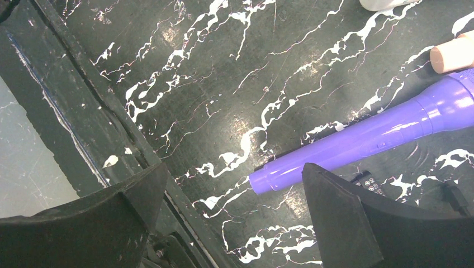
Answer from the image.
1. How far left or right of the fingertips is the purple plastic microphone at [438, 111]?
6.6in right
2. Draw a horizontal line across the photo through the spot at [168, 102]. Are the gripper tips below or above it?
below
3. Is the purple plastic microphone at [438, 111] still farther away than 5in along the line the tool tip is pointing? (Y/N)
N
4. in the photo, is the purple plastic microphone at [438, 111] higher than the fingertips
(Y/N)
Y
